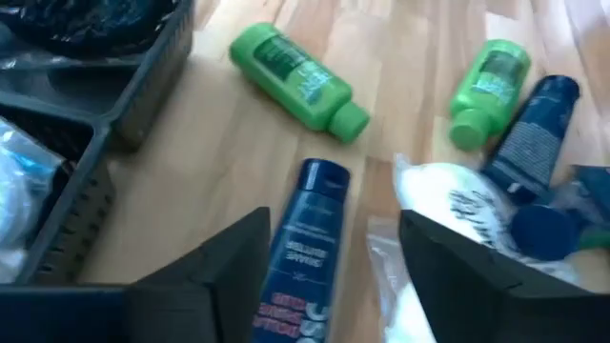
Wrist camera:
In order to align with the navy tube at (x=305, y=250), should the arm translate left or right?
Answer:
left
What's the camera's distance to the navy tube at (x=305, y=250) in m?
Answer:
0.147 metres
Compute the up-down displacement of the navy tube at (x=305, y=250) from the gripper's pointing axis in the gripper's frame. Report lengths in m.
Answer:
down 0.029 metres
